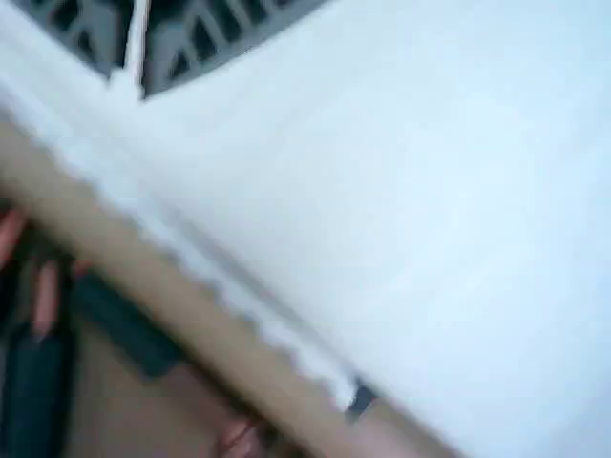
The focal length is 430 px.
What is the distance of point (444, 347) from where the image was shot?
298 millimetres

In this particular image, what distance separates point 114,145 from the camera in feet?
1.030

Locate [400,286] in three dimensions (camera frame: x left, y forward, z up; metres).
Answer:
(-0.071, 0.305, -0.045)

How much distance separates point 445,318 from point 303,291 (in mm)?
101

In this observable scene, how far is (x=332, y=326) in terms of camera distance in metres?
0.294

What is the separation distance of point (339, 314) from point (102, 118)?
0.221 m

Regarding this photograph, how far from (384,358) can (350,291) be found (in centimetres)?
4.9

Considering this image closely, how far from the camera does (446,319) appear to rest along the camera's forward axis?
302 mm

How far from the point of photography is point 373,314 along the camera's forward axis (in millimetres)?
298

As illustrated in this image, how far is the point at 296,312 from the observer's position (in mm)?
295

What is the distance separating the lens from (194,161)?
12.36 inches

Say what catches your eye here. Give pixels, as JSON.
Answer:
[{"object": "box wall", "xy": [182, 297]}]

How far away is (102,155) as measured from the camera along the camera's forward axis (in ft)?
1.022

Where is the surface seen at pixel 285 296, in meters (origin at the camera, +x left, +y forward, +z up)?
(0.010, 0.297, -0.051)

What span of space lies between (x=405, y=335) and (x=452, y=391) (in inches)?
1.84
